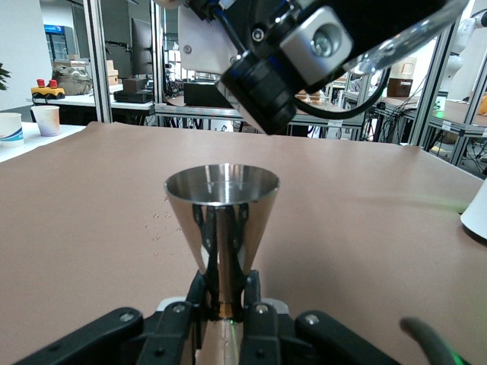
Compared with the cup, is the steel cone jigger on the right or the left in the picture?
right
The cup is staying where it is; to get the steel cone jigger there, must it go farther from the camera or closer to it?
farther
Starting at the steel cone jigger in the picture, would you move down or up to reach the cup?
up
